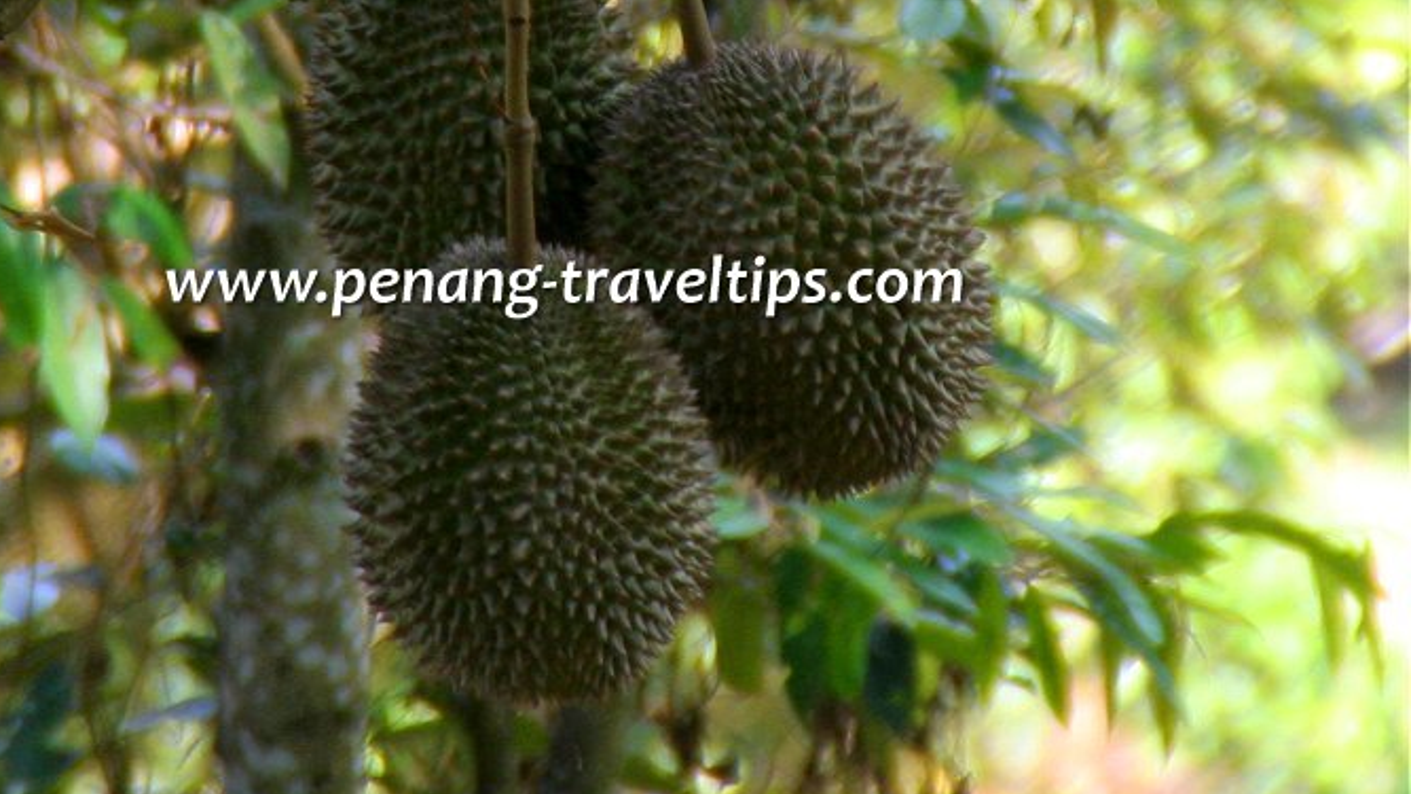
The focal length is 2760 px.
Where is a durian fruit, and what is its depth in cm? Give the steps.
Position in the image: (529, 490)
Endpoints: (483, 240), (567, 697)
Size in pixels = √((567 - 483)² + (697 - 240)²) = 465 px
Physical size ≈ 23.2 cm
Distance = focal length · physical size / size in pixels = 2760 · 23.2 / 465 = 137.7 cm
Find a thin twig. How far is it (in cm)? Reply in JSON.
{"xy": [519, 119], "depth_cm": 136.7}
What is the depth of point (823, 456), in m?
1.431
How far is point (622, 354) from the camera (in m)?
1.401
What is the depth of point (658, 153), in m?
1.448
